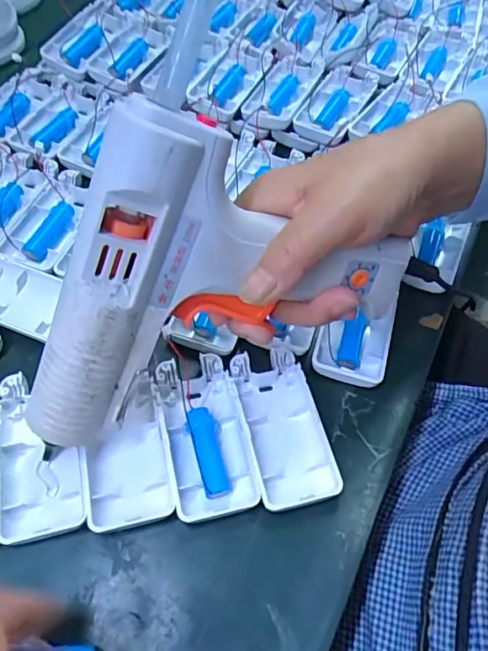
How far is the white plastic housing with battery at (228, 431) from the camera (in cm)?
28.7
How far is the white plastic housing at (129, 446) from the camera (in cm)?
28.2
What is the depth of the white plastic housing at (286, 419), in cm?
29.2
